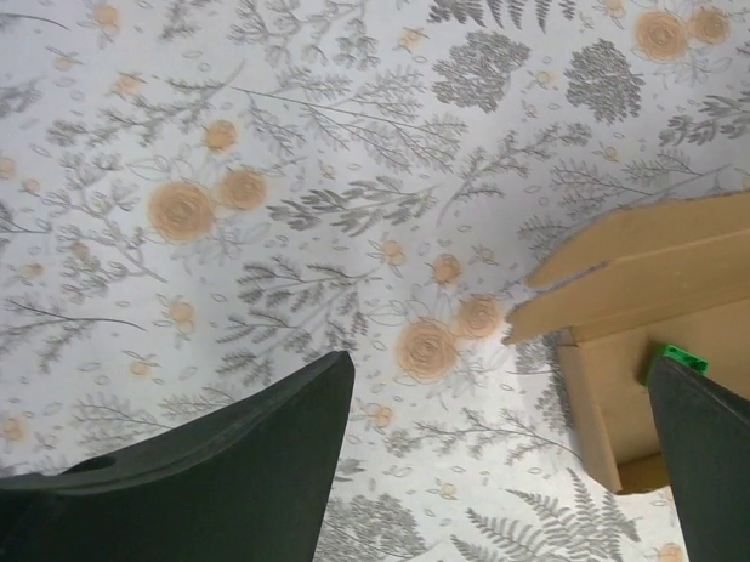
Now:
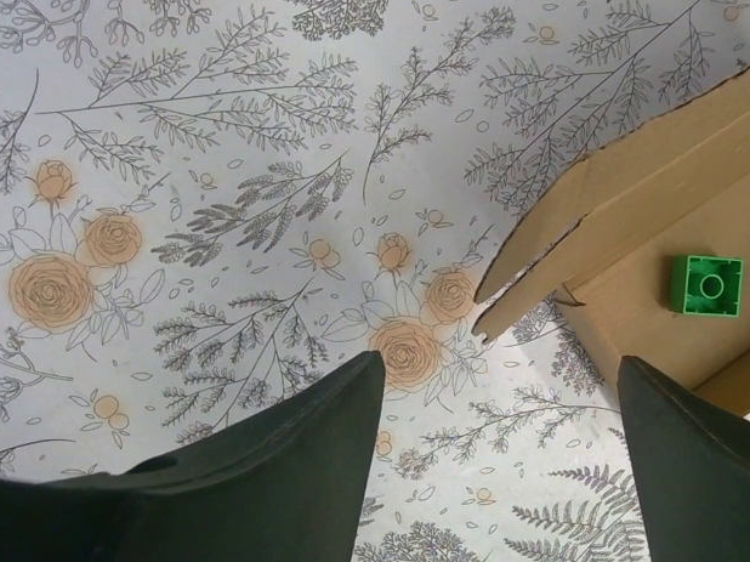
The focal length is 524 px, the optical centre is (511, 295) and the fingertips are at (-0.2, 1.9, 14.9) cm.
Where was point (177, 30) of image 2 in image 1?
[351, 65]
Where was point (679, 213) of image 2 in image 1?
[672, 310]
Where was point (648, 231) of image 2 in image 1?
[645, 313]
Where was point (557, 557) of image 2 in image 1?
out of view
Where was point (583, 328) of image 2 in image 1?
[575, 371]
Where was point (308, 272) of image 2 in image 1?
[377, 263]
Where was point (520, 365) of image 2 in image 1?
[512, 391]
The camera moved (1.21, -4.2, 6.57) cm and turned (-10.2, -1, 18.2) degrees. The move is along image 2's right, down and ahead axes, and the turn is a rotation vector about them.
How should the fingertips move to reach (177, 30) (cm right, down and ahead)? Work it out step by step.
Same point in image 1: (351, 65)
Lens distortion: small
Corrected for the turn = (351, 65) rotated by (10.2, 1, -18.2) degrees = (262, 15)
Shift in x = 262 - 177 = 85 px
Pixels from centre = 262 - 511 = -249 px
Depth = (focal length * move right - pixels from centre * move ahead) / shift = (524 * 1.21 - (-249) * 6.57) / 85 = (634.04 - (-1635.93)) / 85 = 2269.97 / 85 = 26.7 cm
Right of the camera ~ -17.3 cm
Down from the camera ~ -13.7 cm
From the fingertips = (right, down, depth) - fingertips = (-17.3, -13.7, 26.7) - (-0.2, 1.9, 14.9) = (-17.1, -15.6, 11.8) cm
Between the fingers? no
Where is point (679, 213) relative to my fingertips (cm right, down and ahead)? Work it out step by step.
Same point in image 1: (672, 310)
Lens distortion: small
Corrected for the turn = (672, 310) rotated by (10.2, 1, -18.2) degrees = (667, 163)
Shift in y = 163 - 213 = -50 px
Pixels from centre = 163 - 295 = -132 px
Depth = (focal length * move down - pixels from centre * move ahead) / shift = (524 * (-4.2) - (-132) * 6.57) / (-50) = (-2200.8 - (-867.24)) / (-50) = -1333.56 / (-50) = 26.7 cm
Right of the camera = (x - centre x) * depth / focal length = (679 - 511) * 26.7 / 524 = 8.6 cm
Down from the camera = (y - centre y) * depth / focal length = (213 - 295) * 26.7 / 524 = -4.2 cm
From the fingertips = (right, down, depth) - fingertips = (8.6, -4.2, 26.7) - (-0.2, 1.9, 14.9) = (8.8, -6.1, 11.8) cm
Between the fingers? no
